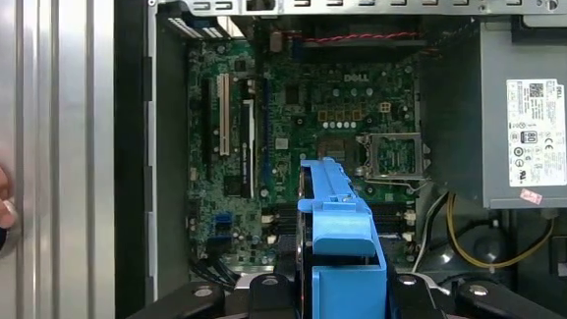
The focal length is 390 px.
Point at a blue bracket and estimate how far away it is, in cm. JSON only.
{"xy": [349, 292], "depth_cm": 11.1}
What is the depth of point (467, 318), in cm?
10.6
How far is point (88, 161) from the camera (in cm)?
43.4
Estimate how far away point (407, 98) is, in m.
0.419
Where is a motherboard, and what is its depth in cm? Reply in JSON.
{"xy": [313, 100], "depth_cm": 42.0}
